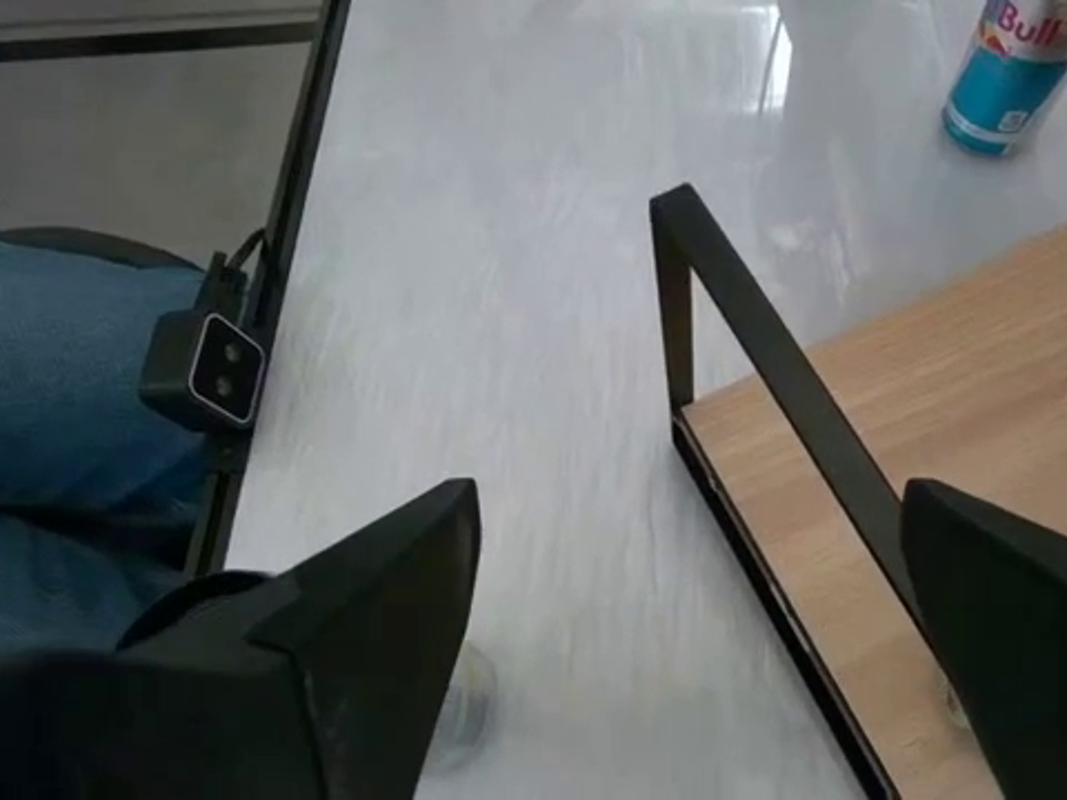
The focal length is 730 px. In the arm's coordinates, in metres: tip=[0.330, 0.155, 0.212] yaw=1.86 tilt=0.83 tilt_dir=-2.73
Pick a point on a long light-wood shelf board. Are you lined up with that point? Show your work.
Long light-wood shelf board: pixel (1023, 390)
Spot straight below the gripper: (716, 672)
Offset right in the image: about 0.126 m
Offset up in the image: about 0.099 m
Image right, in the arm's axes = (cos(yaw), sin(yaw)) = (cos(1.86), sin(1.86)) = (-0.285, 0.958)
Image up, in the arm's axes = (-sin(yaw), cos(yaw)) = (-0.958, -0.285)
Move = offset right * image right + offset up * image up = 0.126 * (-0.285, 0.958) + 0.099 * (-0.958, -0.285) = (-0.131, 0.092) m
Target = tip + move = (0.330, 0.155) + (-0.131, 0.092) = (0.199, 0.247) m
Distance to move = sqrt((-0.131)^2 + 0.092^2) = 0.160 m
Lined up (within 0.02 m)? 0.160 >= 0.02, so no
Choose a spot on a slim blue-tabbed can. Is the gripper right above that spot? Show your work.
Slim blue-tabbed can: pixel (1014, 81)
Spot straight below the gripper: (716, 672)
Offset right in the image: about 0.159 m
Offset up in the image: about 0.265 m
Image right, in the arm's axes = (cos(yaw), sin(yaw)) = (cos(1.86), sin(1.86)) = (-0.285, 0.958)
Image up, in the arm's axes = (-sin(yaw), cos(yaw)) = (-0.958, -0.285)
Move = offset right * image right + offset up * image up = 0.159 * (-0.285, 0.958) + 0.265 * (-0.958, -0.285) = (-0.299, 0.077) m
Target = tip + move = (0.330, 0.155) + (-0.299, 0.077) = (0.031, 0.232) m
Distance to move = sqrt((-0.299)^2 + 0.077^2) = 0.309 m
Lined up (within 0.02 m)? 0.309 >= 0.02, so no
